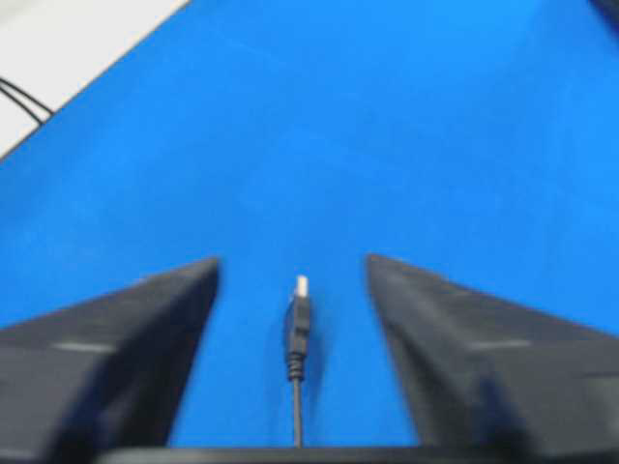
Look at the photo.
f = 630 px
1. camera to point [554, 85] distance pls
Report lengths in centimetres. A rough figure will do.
Close to 42 cm.
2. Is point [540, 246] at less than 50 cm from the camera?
yes
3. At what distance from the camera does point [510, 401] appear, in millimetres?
Approximately 58 mm.
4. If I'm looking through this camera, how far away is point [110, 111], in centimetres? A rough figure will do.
Maybe 34 cm.
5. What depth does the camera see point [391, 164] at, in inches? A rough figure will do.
It's roughly 14 in from the lens.
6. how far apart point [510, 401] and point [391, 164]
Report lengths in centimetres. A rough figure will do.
My estimate is 29 cm.
